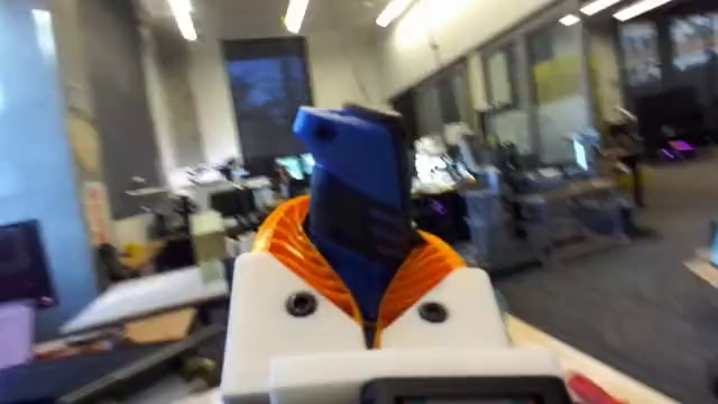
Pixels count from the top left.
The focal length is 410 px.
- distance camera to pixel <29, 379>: 39.9 in
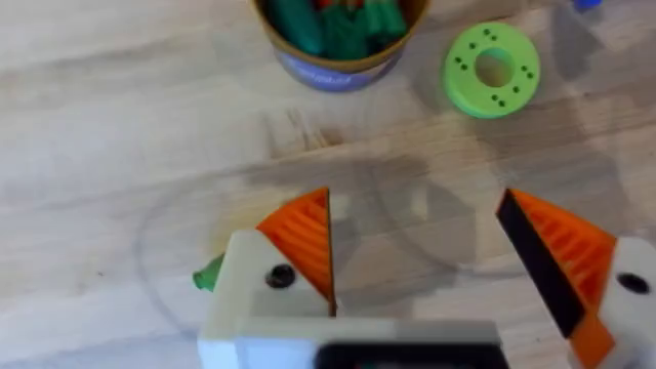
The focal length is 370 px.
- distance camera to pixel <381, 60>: 11.0 in
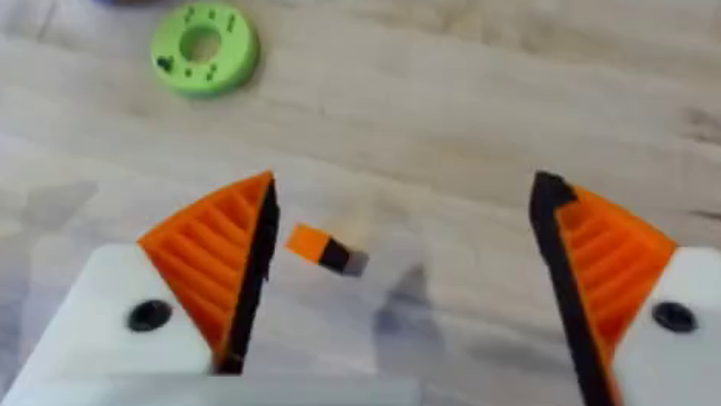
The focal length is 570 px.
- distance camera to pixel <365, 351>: 16.7 in
